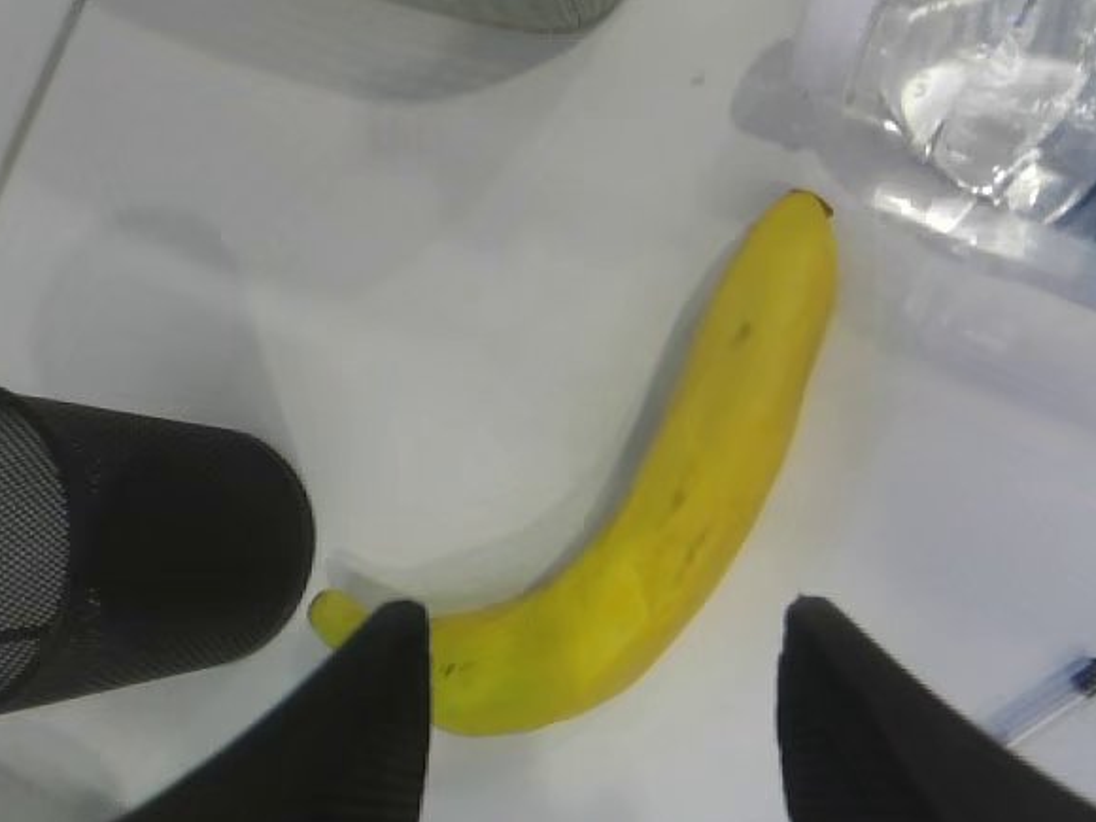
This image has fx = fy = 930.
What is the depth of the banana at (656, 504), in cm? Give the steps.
Actual size: about 15.9 cm
Edges: (469, 734), (835, 286)
Apparent size = sqrt((835 - 469)^2 + (734 - 286)^2) = 578 px
Depth = focal length * actual size / apparent size = 930 * 15.9 / 578 = 25.6 cm
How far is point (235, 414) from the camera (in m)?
0.318
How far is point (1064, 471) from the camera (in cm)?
25.7
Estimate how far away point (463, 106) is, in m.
0.314
